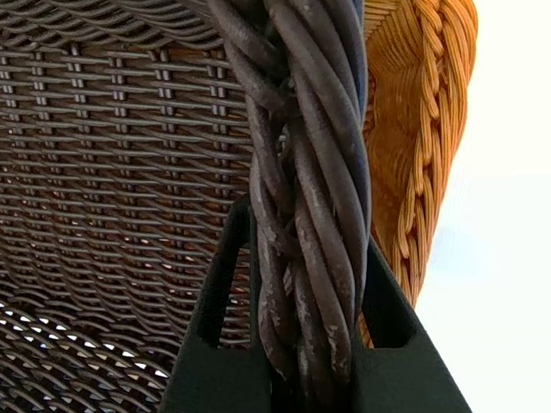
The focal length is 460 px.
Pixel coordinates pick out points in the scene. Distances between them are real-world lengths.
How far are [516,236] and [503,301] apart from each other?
6.2cm

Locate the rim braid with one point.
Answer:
(307, 199)

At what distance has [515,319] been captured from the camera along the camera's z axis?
419mm

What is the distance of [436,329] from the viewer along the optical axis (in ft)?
1.457

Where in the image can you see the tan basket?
(413, 143)

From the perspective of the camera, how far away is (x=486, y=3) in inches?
14.04

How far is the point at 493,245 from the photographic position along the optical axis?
40.6cm

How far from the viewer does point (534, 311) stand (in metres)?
0.411

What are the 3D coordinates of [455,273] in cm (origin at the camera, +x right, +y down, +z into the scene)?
(16.2, 6.1, 42.4)

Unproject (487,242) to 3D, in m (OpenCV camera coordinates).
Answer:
(0.182, 0.031, 0.407)

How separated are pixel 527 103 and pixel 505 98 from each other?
1.7 centimetres

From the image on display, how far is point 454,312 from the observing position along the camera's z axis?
0.435m

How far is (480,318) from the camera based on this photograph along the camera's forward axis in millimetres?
428

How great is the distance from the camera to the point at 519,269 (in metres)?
0.405
